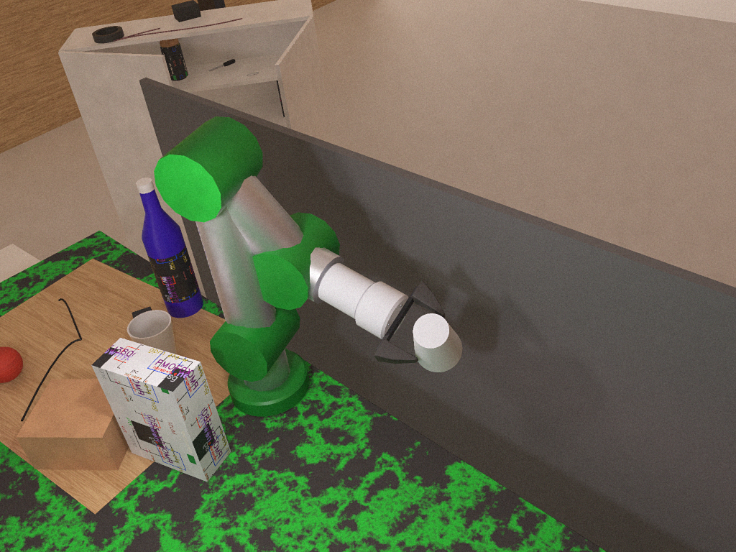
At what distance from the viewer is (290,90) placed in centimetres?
230.1

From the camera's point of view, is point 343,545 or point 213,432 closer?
point 343,545

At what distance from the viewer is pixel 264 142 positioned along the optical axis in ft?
5.073

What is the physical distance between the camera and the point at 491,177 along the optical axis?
3465 mm

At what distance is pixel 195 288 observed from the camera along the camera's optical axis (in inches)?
60.20

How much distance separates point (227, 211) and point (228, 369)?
1.012 ft

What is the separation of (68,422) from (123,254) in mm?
622

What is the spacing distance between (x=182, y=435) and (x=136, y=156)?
69.55 inches

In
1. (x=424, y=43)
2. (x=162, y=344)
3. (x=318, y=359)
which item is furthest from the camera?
(x=424, y=43)

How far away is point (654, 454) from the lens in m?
1.194

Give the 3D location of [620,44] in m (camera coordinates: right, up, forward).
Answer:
(1.546, 1.418, 4.567)

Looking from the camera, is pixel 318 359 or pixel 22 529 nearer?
pixel 22 529

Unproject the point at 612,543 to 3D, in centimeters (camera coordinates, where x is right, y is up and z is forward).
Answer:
(45.7, -49.9, 139.4)

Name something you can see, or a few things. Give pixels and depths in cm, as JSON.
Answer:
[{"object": "cup", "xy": [436, 343], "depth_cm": 105.2}]

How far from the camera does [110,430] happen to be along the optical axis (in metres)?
1.208

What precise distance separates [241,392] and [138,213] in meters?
1.752

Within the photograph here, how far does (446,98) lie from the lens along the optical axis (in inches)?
166.41

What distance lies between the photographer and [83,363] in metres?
1.459
